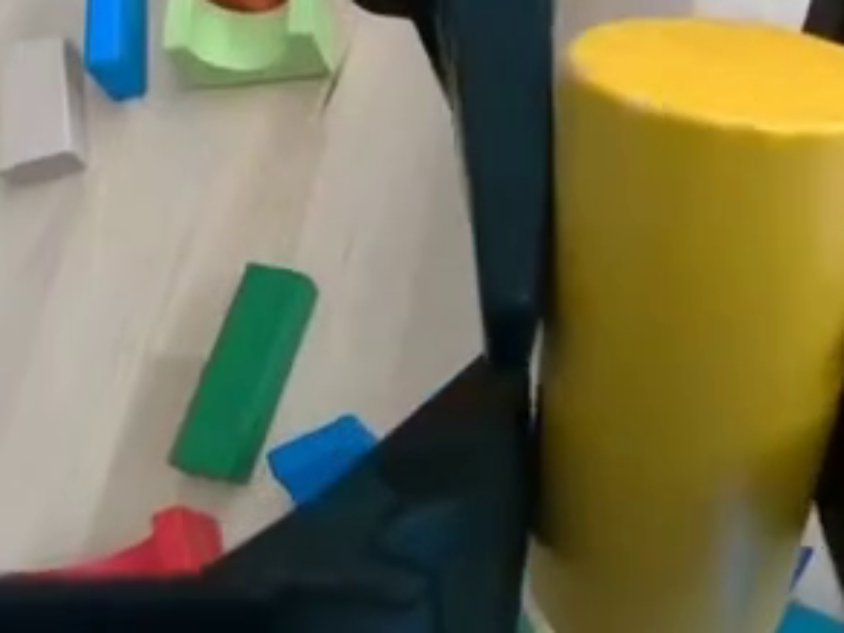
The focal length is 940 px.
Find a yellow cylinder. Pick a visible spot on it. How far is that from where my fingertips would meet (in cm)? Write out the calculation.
Where the fingertips would meet: pixel (656, 388), depth ≈ 10.9 cm
Yellow cylinder: pixel (732, 122), depth ≈ 7.0 cm
Ahead = object depth − fingertip depth = 7.0 − 10.9 = -3.9 cm
Right of the fingertips ≈ 0.2 cm
Down from the fingertips ≈ -2.6 cm
Straight-line distance = √(ahead² + right² + down²) = √((-3.9)² + 0.2² + (-2.6)²) = 4.7 cm
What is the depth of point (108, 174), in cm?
37.9
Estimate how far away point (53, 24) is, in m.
0.418
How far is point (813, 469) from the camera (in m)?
0.092
